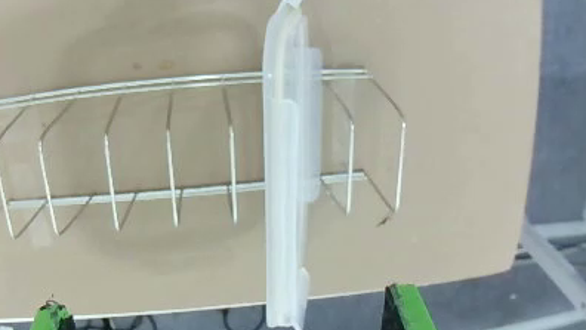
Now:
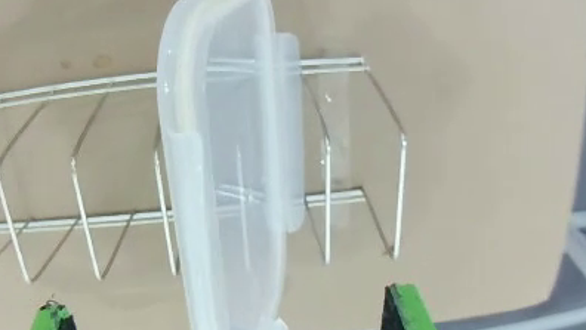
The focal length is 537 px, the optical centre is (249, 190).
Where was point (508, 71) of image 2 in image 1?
[475, 81]
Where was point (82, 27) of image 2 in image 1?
[151, 36]
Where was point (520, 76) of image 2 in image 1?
[485, 84]
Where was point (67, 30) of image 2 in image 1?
[139, 38]
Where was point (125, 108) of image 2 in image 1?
[182, 103]
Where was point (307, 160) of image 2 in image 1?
[322, 147]
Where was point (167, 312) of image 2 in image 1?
[202, 276]
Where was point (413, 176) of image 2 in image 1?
[403, 162]
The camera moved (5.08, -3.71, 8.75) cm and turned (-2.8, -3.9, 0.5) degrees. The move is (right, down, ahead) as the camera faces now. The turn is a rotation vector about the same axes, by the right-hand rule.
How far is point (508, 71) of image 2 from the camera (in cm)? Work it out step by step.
Same point in image 1: (475, 81)
Lens distortion: too large to triangulate
Estimated depth: about 30.6 cm
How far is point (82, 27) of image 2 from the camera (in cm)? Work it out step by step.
Same point in image 1: (151, 36)
Lens distortion: too large to triangulate
Estimated depth: about 29.8 cm
